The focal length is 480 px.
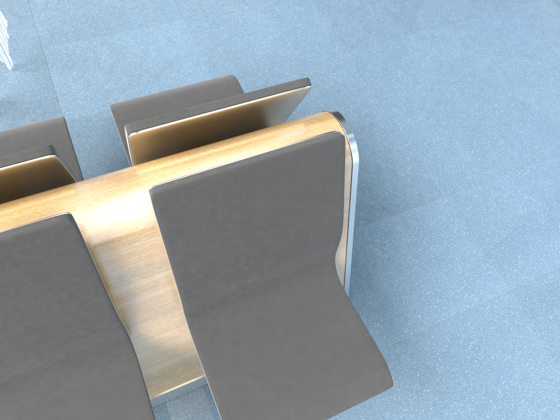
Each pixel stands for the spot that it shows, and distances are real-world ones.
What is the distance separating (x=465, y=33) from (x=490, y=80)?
372 mm

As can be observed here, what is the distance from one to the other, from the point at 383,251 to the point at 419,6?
65.4 inches

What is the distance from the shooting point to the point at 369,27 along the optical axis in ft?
9.00

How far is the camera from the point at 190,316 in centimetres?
140

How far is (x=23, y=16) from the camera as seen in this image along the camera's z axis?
8.26 ft

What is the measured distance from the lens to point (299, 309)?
1.49 meters

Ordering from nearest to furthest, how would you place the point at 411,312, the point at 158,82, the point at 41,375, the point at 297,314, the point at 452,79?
1. the point at 41,375
2. the point at 297,314
3. the point at 411,312
4. the point at 158,82
5. the point at 452,79

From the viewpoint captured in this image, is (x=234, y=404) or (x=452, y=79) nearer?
(x=234, y=404)

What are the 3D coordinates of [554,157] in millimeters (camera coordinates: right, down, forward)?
(1360, -262, 2405)

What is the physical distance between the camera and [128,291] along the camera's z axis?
129 cm

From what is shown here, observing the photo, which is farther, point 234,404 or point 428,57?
point 428,57

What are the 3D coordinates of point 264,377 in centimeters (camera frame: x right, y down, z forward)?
(-4, 47, 137)

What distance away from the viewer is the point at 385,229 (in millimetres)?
2105

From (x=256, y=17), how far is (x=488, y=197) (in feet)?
5.12

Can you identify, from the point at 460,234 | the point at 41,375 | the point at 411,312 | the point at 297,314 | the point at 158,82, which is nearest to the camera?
the point at 41,375

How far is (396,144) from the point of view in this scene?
92.4 inches

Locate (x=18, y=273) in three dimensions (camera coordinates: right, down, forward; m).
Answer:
(-0.56, 0.14, 1.03)

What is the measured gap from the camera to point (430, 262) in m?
2.05

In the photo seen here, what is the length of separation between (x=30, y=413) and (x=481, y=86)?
249cm

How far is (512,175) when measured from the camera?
2.32m

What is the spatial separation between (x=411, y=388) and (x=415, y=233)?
0.65 m

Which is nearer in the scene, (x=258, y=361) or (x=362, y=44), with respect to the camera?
(x=258, y=361)

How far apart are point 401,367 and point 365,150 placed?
1.01 meters
